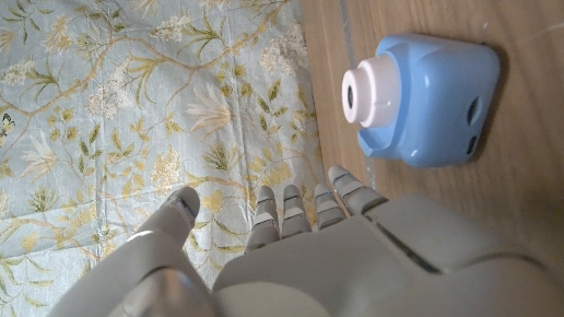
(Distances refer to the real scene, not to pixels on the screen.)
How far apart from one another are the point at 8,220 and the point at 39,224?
0.085 meters

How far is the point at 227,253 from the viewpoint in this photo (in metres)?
0.437

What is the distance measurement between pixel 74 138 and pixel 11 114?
204 mm

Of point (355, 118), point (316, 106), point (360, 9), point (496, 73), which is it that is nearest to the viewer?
point (496, 73)

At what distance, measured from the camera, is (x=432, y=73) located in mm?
108

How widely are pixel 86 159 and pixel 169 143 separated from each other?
211mm

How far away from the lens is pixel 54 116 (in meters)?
0.556

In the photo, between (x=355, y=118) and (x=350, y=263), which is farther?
(x=355, y=118)

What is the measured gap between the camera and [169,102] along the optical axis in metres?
0.528

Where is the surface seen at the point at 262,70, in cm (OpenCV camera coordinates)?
(-4.6, -17.9, 55.4)

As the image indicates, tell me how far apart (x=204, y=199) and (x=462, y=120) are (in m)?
0.425

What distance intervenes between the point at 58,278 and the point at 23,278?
84 mm

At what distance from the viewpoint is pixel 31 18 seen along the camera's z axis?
2.065 feet

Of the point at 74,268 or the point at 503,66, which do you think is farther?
the point at 74,268

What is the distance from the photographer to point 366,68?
139 mm

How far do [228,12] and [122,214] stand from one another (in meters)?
0.491

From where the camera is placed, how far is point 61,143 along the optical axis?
1.759ft

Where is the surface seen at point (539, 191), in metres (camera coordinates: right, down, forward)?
(0.095, 0.012, 0.099)

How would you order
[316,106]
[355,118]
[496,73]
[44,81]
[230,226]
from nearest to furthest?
[496,73] < [355,118] < [230,226] < [316,106] < [44,81]

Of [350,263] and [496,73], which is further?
[496,73]

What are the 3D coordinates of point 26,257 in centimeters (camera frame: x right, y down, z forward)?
(-55.5, 19.7, 46.8)

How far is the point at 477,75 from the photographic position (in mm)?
107

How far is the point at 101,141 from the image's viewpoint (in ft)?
1.739
